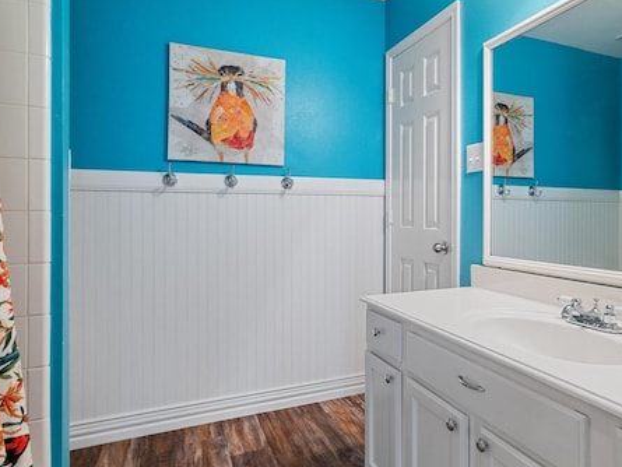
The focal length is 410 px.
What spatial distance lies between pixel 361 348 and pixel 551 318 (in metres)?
1.49

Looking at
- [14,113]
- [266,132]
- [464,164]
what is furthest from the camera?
[266,132]

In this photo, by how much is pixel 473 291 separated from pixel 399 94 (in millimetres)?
1327

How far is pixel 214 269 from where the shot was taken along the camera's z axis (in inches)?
90.7

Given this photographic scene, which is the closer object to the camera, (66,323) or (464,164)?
(66,323)

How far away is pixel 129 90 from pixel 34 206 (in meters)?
1.15

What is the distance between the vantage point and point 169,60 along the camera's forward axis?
7.24 feet

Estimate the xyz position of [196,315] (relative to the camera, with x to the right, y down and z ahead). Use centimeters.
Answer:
(-59, 43, 228)

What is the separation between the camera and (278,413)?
7.74 ft

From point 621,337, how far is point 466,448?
0.51 meters

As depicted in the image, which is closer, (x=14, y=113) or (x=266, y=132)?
(x=14, y=113)

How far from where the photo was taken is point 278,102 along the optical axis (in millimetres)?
2368

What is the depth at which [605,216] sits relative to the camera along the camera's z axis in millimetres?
1242

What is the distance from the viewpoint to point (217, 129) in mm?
2271

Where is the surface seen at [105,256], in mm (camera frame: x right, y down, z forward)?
(-985, 111, 2146)

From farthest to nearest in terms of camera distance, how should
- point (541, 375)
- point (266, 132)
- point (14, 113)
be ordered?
point (266, 132) → point (14, 113) → point (541, 375)

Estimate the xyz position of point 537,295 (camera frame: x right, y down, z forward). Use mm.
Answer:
(836, 229, 1436)

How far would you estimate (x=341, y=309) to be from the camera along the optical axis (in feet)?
8.30

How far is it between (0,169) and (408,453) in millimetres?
1442

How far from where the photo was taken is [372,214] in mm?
2575

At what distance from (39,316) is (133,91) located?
1.34m

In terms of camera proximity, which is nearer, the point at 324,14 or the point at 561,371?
the point at 561,371

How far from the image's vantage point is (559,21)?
1.37m
